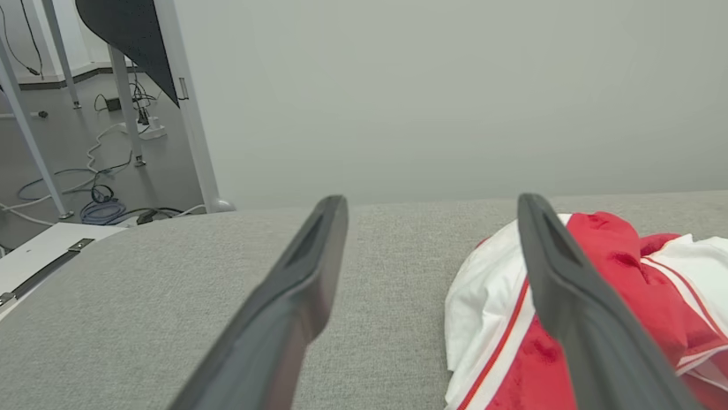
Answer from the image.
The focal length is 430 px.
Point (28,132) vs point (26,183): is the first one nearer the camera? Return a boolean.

true

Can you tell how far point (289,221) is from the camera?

18.5 in

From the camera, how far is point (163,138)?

74.6 in

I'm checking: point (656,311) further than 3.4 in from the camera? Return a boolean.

true

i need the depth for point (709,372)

8.9 in

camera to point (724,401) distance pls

8.7 in

